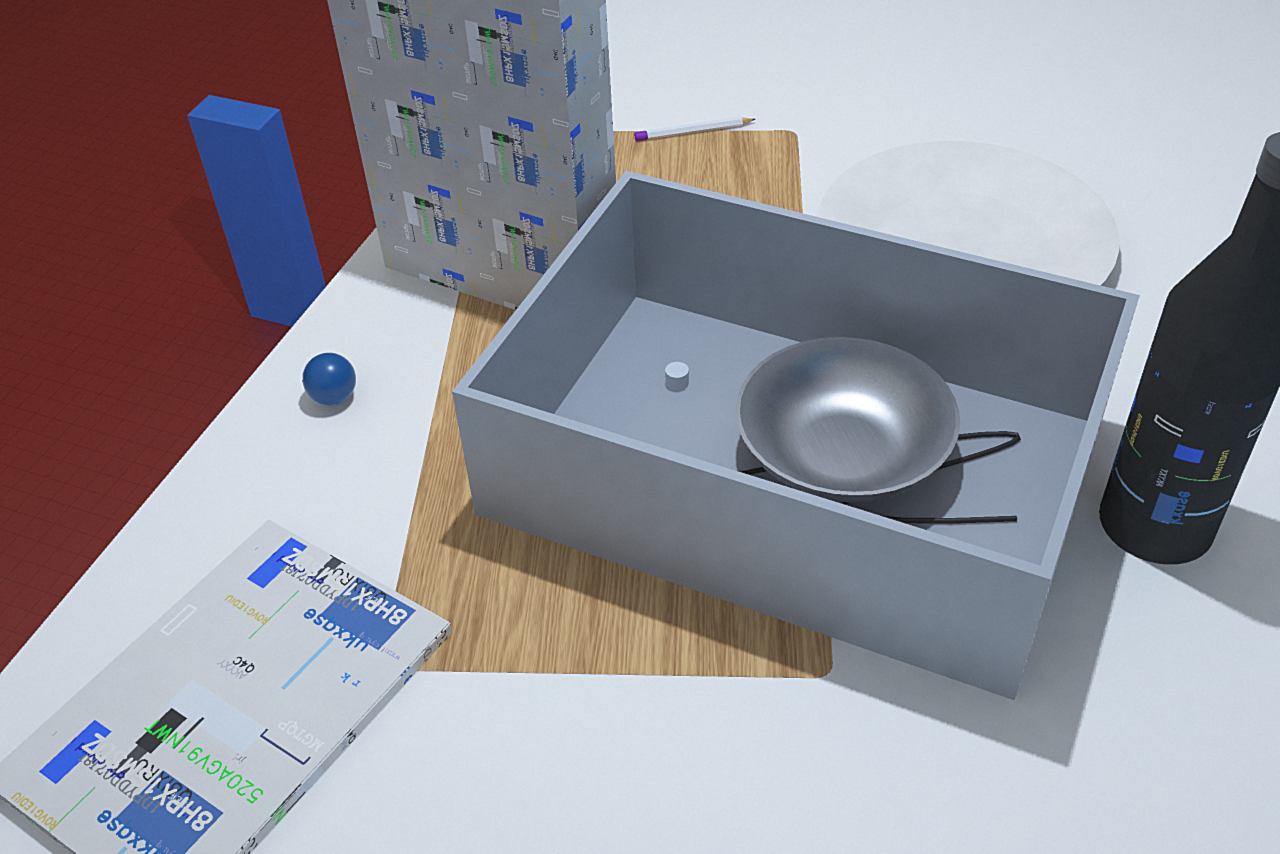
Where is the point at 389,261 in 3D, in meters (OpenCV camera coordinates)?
(-0.210, -0.139, 1.129)

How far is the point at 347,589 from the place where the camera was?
2.909 feet

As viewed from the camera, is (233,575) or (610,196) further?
(610,196)

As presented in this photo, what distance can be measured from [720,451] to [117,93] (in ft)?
8.341

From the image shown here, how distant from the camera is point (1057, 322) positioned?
36.75 inches

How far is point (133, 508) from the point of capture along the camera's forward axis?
7.116 ft

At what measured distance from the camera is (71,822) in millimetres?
775

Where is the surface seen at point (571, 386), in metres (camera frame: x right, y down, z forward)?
(-0.052, -0.031, 1.021)

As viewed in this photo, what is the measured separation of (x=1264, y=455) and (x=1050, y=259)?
0.800 feet

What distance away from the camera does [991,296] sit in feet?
3.093

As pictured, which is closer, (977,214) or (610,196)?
(610,196)

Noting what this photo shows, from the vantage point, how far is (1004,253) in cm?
111.7

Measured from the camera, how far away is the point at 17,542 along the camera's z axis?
212.7 centimetres

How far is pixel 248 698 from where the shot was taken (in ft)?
2.723

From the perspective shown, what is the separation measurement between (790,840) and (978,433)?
13.68 inches

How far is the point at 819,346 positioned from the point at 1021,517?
190 millimetres
